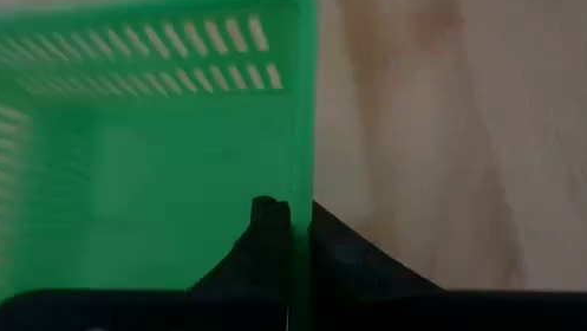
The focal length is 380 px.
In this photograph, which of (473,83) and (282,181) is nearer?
(282,181)

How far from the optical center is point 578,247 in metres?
0.171

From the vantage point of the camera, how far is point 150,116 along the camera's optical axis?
172 mm

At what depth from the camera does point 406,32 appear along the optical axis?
19.4 centimetres

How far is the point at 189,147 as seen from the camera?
168mm

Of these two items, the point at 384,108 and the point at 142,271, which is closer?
the point at 142,271

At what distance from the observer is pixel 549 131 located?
0.182 m

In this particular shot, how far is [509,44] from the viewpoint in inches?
7.56

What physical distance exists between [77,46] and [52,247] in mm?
92

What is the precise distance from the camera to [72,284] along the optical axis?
16.2 cm

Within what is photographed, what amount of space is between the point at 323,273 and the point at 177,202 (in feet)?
0.344

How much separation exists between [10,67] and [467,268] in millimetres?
210

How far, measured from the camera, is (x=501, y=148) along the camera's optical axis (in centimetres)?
18.0

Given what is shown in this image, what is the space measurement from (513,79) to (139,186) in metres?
0.182

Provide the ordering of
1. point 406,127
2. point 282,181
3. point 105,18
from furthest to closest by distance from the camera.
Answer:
point 406,127 > point 282,181 > point 105,18

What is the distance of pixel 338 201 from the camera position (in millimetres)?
175

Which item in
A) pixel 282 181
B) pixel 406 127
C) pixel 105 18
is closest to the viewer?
pixel 105 18

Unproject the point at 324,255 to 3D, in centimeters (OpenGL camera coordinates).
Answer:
(0.6, -1.8, -7.7)

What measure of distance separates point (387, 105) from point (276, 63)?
0.216 feet

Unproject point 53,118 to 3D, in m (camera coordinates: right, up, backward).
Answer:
(-0.115, 0.022, -0.173)

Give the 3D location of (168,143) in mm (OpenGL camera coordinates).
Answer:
(-57, 10, -170)

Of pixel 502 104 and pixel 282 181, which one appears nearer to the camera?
pixel 282 181
